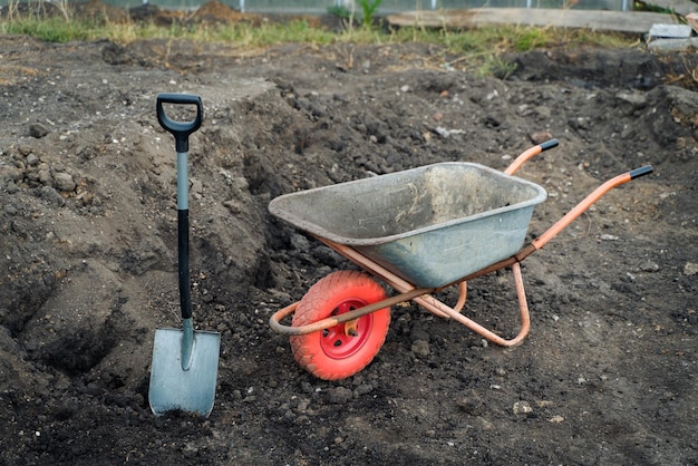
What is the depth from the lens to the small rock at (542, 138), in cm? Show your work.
Edges: (530, 141), (551, 133)
Physical size across the view ≈ 18.5 cm
Size in pixels = √((551 - 530)² + (141 - 133)²) = 22 px
Focal length ≈ 800 px
Depth = focal length × physical size / size in pixels = 800 × 18.5 / 22 = 672.7 cm
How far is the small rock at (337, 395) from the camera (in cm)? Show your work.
Edges: (325, 395), (353, 395)
Physical size across the view ≈ 12.9 cm
Size in pixels = 353 - 325 = 28 px
Depth = focal length × physical size / size in pixels = 800 × 12.9 / 28 = 368.6 cm
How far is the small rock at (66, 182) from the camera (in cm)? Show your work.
Edges: (53, 182), (75, 182)
Physical size across the view ≈ 10.9 cm
Size in pixels = 75 - 53 = 22 px
Depth = focal length × physical size / size in pixels = 800 × 10.9 / 22 = 396.4 cm
